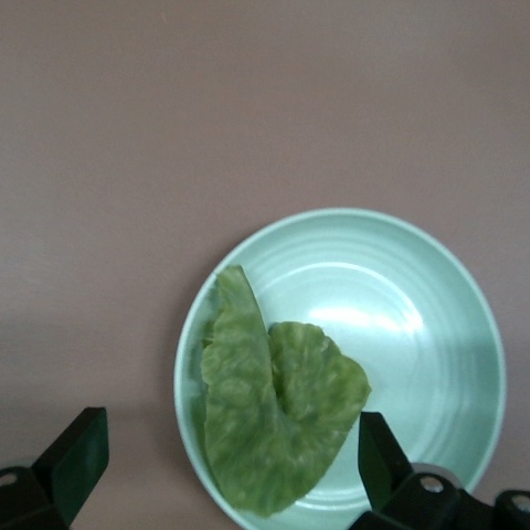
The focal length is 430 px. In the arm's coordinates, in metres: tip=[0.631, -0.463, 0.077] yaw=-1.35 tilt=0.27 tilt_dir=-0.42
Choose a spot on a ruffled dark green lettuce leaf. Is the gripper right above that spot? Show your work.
Ruffled dark green lettuce leaf: at (273, 407)
Going straight down, the gripper lands at: (222, 404)
Offset right in the image ≈ 0.027 m
Offset up in the image ≈ -0.003 m
Image right, in the arm's axes = (cos(yaw), sin(yaw)) = (cos(-1.35), sin(-1.35)) = (0.219, -0.976)
Image up, in the arm's axes = (-sin(yaw), cos(yaw)) = (0.976, 0.219)
Move = offset right · image right + offset up · image up = 0.027 · (0.219, -0.976) + (-0.003) · (0.976, 0.219) = (0.003, -0.027) m
Goal = tip + move = (0.631, -0.463) + (0.003, -0.027) = (0.634, -0.490) m
Length of the move = √(0.003² + (-0.027)²) = 0.027 m
Lined up (within 0.02 m)? 0.027 ≥ 0.02, so no
